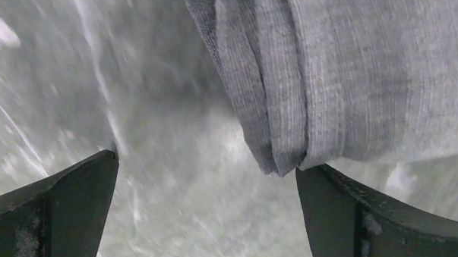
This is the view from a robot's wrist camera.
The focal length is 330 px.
Prompt: Suppose you trimmed away the left half of the picture. Would most of the cloth located at (369, 29) remain?
Response: yes

Prompt: Which way should the camera turn, left or right, for the cloth located at (369, 29) to leave the frame before whatever is at the centre of the current view does?
Response: left

